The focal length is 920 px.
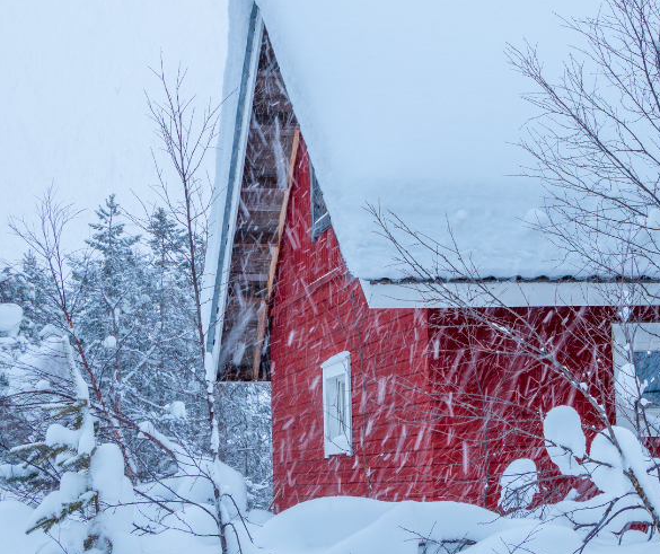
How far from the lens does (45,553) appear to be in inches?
201

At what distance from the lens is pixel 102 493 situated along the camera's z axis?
515 cm

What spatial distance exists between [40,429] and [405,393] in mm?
3096

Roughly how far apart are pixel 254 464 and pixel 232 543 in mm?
20563

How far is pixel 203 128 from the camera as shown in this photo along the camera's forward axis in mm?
6654

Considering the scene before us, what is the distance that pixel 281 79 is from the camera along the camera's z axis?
405 inches

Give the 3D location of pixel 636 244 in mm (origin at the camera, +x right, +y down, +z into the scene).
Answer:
(1997, -210, 5884)

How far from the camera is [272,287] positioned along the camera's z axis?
12154 mm

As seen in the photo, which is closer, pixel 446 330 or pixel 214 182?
pixel 446 330

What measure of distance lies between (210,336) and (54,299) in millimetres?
4617

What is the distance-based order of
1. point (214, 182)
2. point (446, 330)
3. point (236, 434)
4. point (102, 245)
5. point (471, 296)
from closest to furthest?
point (471, 296), point (446, 330), point (214, 182), point (236, 434), point (102, 245)

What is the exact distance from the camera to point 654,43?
5.38 m

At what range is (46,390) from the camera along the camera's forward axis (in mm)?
5527

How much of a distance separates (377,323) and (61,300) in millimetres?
2873

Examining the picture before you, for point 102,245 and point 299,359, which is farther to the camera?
point 102,245

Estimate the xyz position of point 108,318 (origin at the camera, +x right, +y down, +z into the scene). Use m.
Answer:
(-5.45, 1.02, 23.19)

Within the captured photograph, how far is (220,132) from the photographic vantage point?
10.7 m

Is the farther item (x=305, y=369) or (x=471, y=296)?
(x=305, y=369)

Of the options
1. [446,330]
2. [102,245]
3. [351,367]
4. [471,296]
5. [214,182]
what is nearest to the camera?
[471,296]

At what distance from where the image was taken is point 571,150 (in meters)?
7.05

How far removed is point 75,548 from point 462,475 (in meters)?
3.24

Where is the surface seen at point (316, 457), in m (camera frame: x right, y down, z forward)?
(-0.15, 2.09, 10.82)

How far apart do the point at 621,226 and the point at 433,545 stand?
2.68 metres
